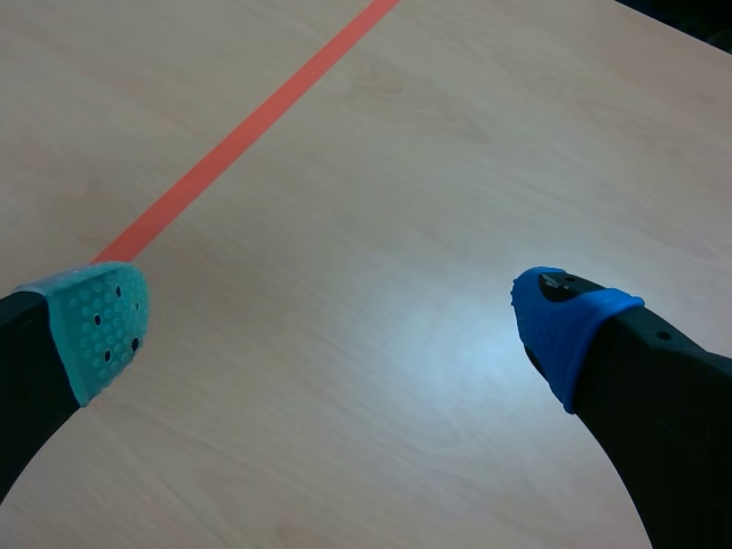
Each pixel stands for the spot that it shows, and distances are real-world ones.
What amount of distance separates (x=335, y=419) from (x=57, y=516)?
0.157m

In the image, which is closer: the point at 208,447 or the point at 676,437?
the point at 676,437

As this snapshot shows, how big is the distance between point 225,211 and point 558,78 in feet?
1.130

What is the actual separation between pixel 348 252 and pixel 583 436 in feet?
0.667

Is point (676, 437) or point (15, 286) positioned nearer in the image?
point (676, 437)

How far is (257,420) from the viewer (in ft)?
0.890

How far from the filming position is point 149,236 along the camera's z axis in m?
0.310

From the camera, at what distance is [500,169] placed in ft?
1.245

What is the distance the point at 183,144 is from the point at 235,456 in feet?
0.767

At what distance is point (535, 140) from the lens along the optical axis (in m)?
0.399

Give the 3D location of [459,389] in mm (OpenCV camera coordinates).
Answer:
(57, 78, 297)

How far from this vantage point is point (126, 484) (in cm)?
24.7

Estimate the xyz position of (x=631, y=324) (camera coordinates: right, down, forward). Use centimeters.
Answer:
(4.6, 0.9, 7.8)

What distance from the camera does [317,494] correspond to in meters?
0.259

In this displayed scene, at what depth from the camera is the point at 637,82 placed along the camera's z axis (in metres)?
0.452

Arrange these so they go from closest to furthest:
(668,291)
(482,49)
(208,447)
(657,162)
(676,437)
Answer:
1. (676,437)
2. (208,447)
3. (668,291)
4. (657,162)
5. (482,49)

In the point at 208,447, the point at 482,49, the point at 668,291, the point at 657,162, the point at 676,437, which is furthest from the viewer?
the point at 482,49

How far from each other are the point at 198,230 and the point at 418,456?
0.700ft

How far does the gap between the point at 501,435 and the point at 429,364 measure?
6.4 centimetres

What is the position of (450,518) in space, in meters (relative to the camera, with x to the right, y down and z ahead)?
(0.046, 0.146, 0.264)

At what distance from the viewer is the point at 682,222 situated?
38.2cm

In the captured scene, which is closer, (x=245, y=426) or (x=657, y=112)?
(x=245, y=426)

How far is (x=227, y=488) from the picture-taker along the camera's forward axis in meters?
0.254
